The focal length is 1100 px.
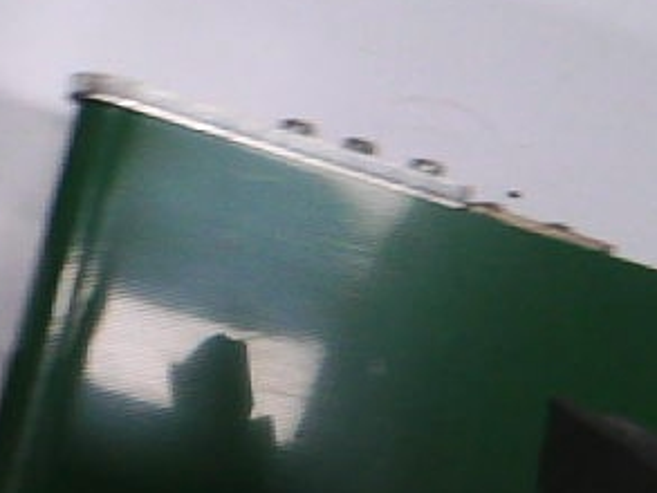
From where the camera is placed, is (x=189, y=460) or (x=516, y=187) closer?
(x=189, y=460)

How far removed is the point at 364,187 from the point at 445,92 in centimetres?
8.8

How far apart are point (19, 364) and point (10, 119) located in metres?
0.09

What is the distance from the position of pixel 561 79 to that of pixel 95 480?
0.570 ft

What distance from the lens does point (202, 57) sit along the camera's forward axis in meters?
0.28

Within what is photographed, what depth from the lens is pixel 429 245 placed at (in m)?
0.22

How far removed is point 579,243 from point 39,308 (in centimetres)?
11.0

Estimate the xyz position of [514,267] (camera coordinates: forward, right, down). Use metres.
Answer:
(0.228, 0.037, 0.004)

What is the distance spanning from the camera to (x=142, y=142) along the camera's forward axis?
20.9 centimetres

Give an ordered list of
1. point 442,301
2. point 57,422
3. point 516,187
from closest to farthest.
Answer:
point 57,422, point 442,301, point 516,187

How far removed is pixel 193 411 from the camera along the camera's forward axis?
0.21 metres

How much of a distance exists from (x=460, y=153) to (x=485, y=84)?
0.066ft

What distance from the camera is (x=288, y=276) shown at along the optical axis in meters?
0.22

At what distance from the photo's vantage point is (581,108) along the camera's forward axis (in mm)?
310

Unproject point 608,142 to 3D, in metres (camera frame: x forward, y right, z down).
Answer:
(0.312, 0.075, -0.028)

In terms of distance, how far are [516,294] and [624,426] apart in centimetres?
12.4

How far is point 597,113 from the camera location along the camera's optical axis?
311 mm

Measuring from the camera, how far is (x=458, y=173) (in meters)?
0.30

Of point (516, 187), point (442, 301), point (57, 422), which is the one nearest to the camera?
point (57, 422)

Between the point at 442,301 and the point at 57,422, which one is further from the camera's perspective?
the point at 442,301

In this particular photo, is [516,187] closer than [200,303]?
No

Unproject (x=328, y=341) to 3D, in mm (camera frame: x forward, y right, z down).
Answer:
(218, 0, 19)

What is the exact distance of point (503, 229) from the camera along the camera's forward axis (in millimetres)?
228
